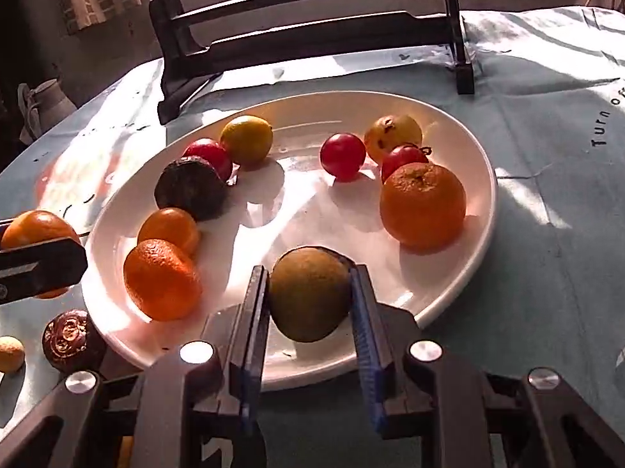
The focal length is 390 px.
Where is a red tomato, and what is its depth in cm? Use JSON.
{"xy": [344, 152], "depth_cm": 26.1}
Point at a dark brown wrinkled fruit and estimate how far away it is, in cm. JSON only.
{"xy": [191, 186], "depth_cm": 24.8}
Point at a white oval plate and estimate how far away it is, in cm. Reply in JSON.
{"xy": [284, 203], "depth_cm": 26.5}
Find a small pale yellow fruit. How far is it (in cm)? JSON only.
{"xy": [6, 351], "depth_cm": 18.2}
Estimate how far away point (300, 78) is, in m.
0.47
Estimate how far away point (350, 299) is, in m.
0.11
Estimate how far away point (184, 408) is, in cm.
6.2
